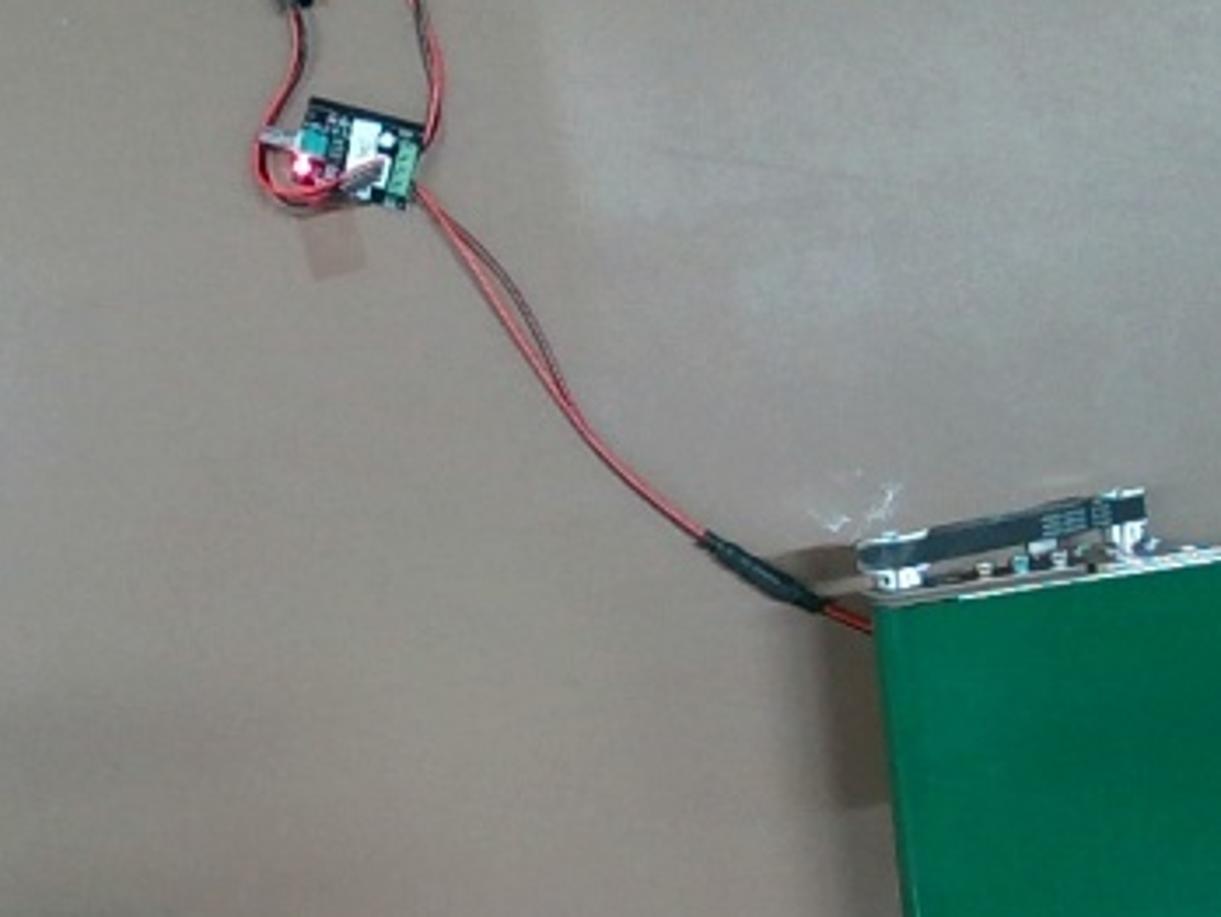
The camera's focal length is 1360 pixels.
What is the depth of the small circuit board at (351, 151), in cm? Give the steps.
Real size ≈ 5.1 cm
Endpoints: (291, 137), (413, 167)
Apparent size = √((413 - 291)² + (167 - 137)²) = 126 px
Distance = focal length × real size / apparent size = 1360 × 5.1 / 126 = 55.0 cm
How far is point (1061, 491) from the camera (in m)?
0.578
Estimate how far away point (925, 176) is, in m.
0.559
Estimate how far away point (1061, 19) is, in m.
0.548
